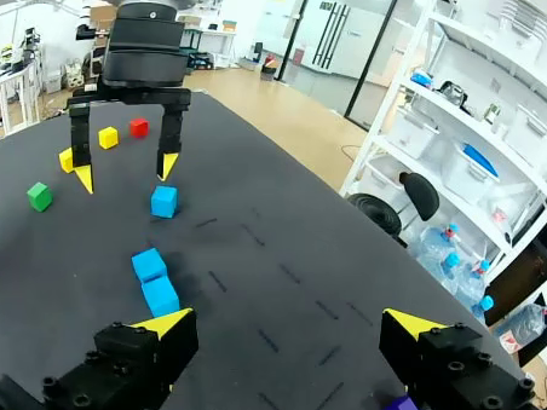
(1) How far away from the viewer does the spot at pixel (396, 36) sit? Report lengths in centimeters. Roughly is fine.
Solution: About 234 centimeters.
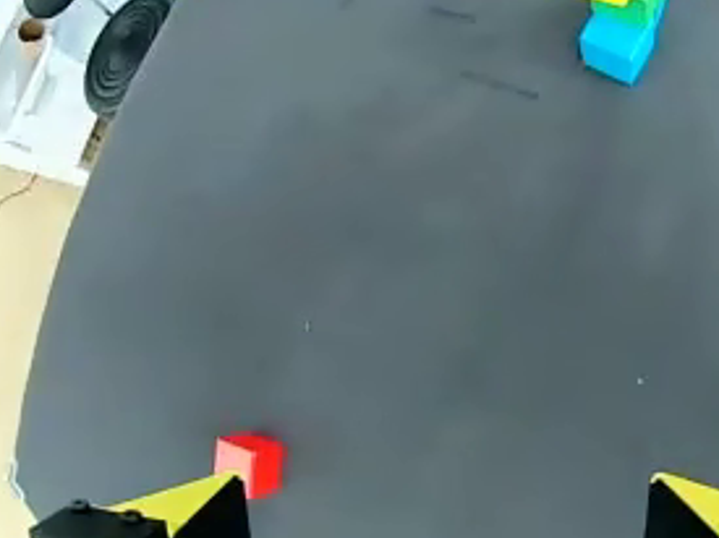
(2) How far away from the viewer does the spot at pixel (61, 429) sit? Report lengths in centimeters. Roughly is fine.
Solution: About 42 centimeters.
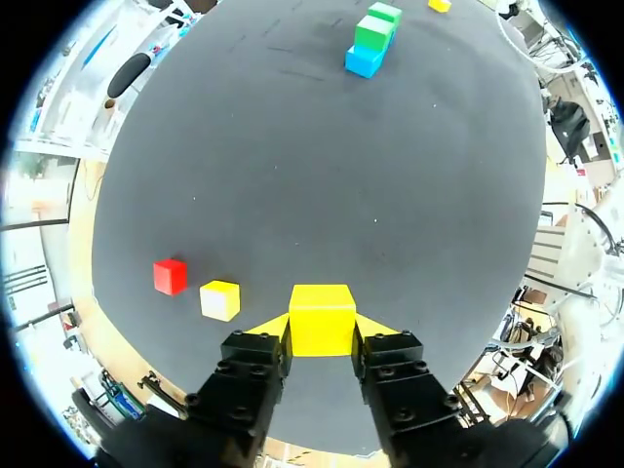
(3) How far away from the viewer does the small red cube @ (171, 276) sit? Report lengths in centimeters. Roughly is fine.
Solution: About 17 centimeters.
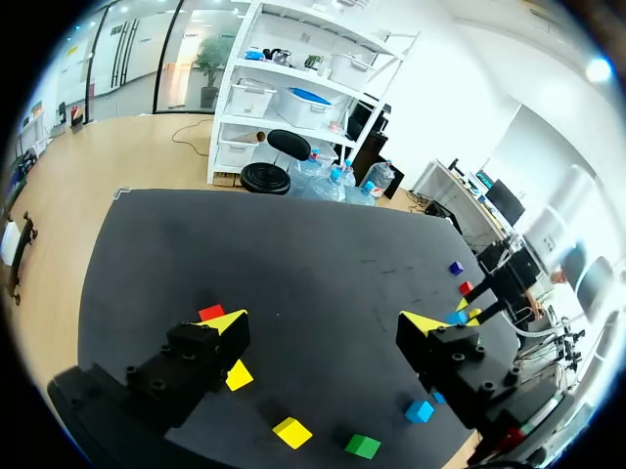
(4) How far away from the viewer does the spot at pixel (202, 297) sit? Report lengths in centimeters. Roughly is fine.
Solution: About 24 centimeters.
